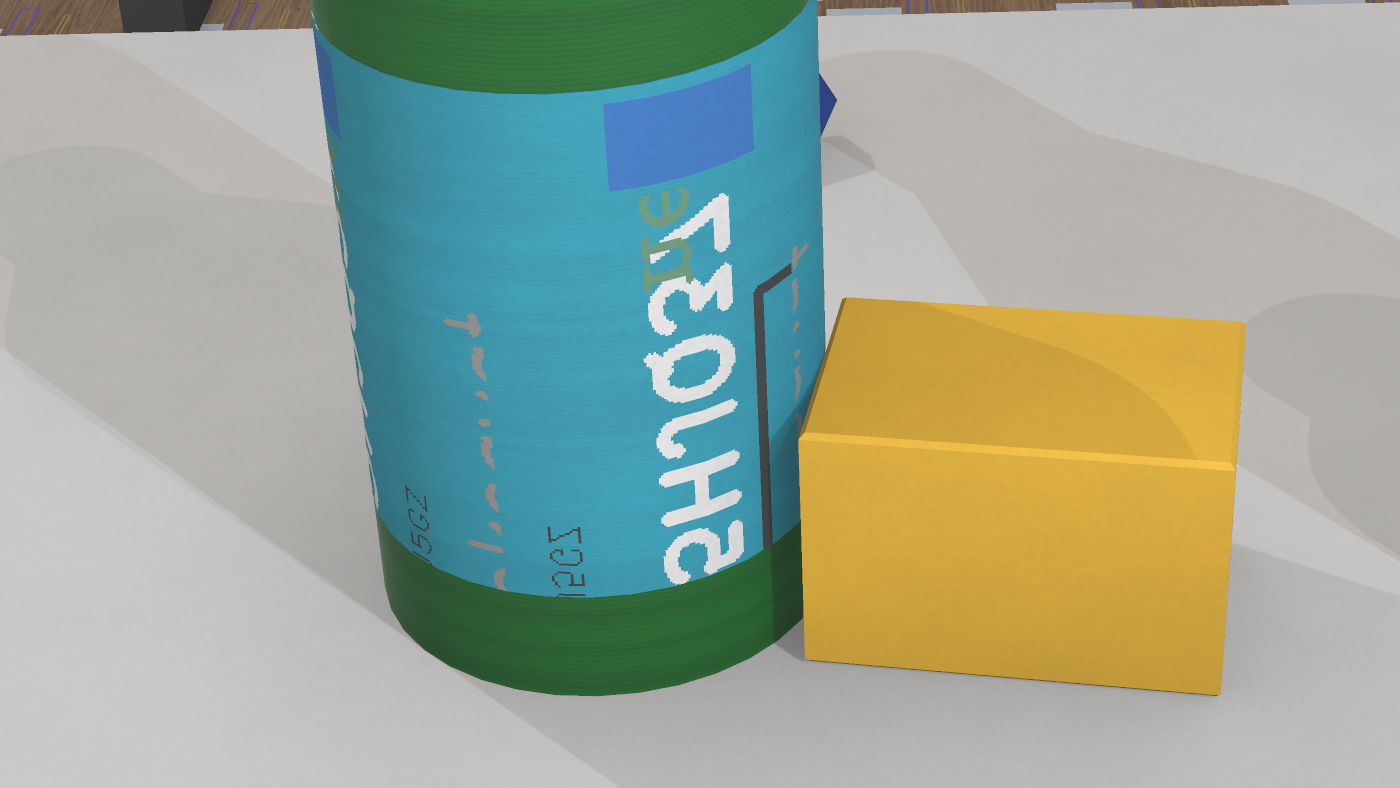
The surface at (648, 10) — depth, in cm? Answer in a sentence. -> The photo places the surface at (648, 10) at a depth of 29.8 cm.
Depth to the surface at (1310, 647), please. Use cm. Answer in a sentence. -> The distance between the camera and the surface at (1310, 647) comes out to 34.6 cm.
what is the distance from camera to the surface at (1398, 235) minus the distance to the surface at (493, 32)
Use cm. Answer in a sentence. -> Relative to the camera, the surface at (1398, 235) is deeper than the surface at (493, 32) by 13.5 cm.
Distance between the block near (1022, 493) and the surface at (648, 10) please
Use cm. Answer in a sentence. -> A string stretched from the block near (1022, 493) to the surface at (648, 10) would measure 7.4 cm.
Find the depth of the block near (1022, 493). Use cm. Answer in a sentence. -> Seen from the camera, the block near (1022, 493) lies at a depth of 32.8 cm.
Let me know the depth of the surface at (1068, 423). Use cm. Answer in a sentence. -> The distance between the lens and the surface at (1068, 423) is 32.9 cm.
